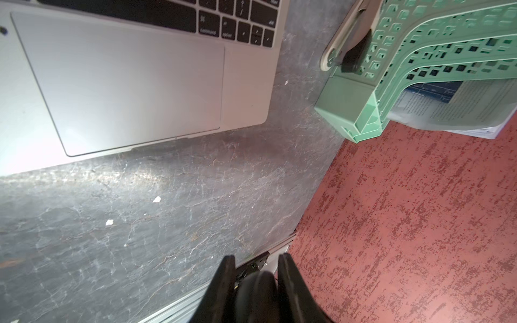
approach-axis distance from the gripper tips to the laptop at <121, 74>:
9 cm
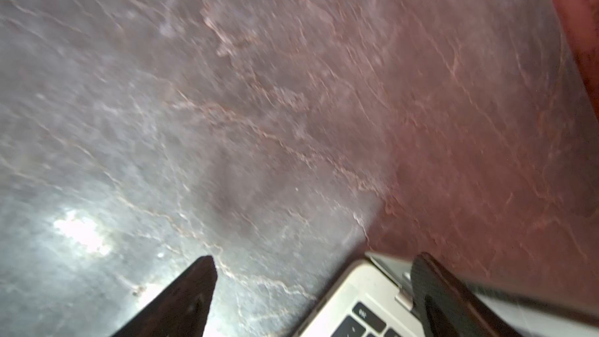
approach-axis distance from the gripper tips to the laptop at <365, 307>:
1 cm
